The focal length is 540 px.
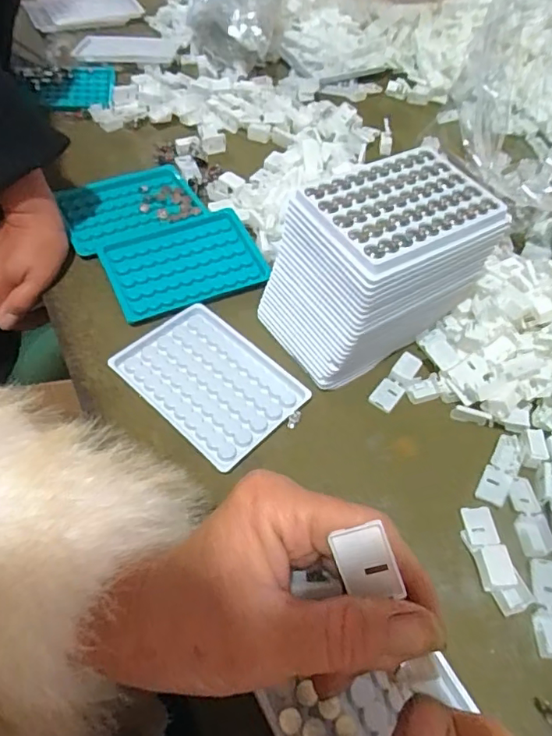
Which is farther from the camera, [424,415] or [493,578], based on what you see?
[424,415]

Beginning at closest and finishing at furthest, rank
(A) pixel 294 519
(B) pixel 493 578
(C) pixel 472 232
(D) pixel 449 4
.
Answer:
1. (A) pixel 294 519
2. (B) pixel 493 578
3. (C) pixel 472 232
4. (D) pixel 449 4

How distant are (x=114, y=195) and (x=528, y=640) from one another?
1.641ft

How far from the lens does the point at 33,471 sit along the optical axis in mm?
225

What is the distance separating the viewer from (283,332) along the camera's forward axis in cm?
42.5

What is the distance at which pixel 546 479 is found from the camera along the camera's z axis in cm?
37.7

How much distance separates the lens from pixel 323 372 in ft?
1.33

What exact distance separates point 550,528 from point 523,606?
6.1 cm

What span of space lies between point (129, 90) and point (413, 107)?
37.0 centimetres

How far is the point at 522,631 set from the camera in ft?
1.06

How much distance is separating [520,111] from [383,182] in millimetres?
448

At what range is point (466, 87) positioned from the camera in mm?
711

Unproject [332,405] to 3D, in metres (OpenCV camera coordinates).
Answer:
(0.043, 0.028, 0.409)

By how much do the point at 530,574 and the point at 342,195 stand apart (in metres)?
0.28

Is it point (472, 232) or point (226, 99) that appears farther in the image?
point (226, 99)

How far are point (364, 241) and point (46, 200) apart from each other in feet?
0.90

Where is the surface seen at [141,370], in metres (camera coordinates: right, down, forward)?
(-0.103, 0.002, 0.410)

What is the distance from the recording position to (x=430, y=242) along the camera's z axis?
345mm

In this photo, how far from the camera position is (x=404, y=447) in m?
0.40

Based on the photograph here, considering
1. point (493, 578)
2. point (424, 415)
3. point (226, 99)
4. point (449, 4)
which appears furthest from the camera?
point (449, 4)

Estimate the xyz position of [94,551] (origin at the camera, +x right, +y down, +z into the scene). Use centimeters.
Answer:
(-6.8, 6.9, 20.1)

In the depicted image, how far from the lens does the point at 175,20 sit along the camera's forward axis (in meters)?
0.77

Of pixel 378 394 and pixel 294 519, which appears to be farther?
pixel 378 394
